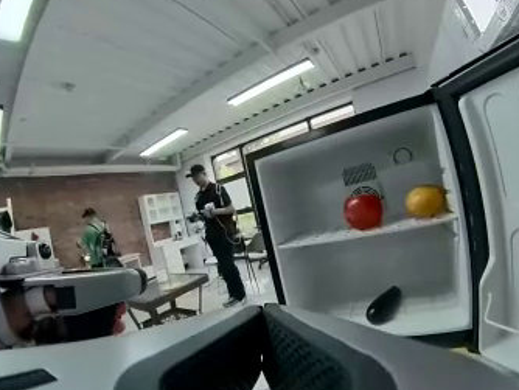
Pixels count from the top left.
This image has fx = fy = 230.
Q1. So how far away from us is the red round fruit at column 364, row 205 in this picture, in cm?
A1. Roughly 43.3 centimeters from the viewpoint.

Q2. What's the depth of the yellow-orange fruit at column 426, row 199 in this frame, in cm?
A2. It's about 37.4 centimeters away.

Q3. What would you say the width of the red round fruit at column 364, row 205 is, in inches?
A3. That'd be about 3.1 inches.

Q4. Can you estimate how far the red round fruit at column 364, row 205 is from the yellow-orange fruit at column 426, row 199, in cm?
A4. roughly 11.6 centimeters

